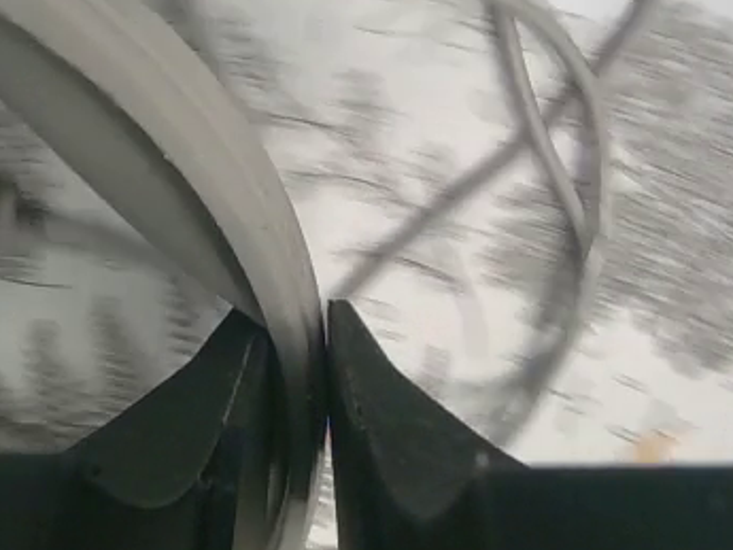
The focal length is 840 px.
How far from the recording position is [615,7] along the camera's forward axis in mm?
184

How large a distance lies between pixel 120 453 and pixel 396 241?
135 mm

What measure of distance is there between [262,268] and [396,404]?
3.5 cm

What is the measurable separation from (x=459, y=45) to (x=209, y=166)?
0.087 m

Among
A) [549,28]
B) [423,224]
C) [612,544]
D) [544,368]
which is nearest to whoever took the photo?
[612,544]

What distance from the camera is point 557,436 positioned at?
0.254 meters

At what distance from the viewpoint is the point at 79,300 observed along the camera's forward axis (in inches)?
7.97

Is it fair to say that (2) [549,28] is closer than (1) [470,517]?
No

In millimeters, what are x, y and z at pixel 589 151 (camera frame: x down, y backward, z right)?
(-30, -204, 53)

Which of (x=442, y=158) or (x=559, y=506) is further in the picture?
(x=442, y=158)

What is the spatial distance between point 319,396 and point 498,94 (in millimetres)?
93

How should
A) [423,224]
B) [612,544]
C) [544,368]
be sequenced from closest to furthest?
1. [612,544]
2. [423,224]
3. [544,368]

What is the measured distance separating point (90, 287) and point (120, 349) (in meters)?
0.020

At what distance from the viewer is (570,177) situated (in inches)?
8.13

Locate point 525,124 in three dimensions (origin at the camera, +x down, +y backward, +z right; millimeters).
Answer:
(-36, -197, 37)

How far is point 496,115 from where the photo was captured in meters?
0.194

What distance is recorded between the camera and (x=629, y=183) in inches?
8.29

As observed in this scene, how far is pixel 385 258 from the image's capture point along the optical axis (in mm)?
210

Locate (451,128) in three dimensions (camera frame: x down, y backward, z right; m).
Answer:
(-0.034, -0.194, 0.020)

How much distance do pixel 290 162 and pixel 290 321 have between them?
0.074 metres

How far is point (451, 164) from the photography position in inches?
7.84

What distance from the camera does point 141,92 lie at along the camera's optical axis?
0.111m
